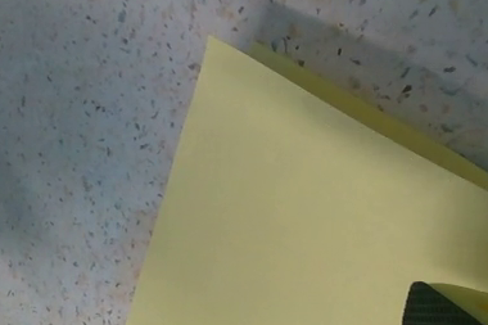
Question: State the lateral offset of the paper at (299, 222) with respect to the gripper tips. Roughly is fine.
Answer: Right 29 millimeters

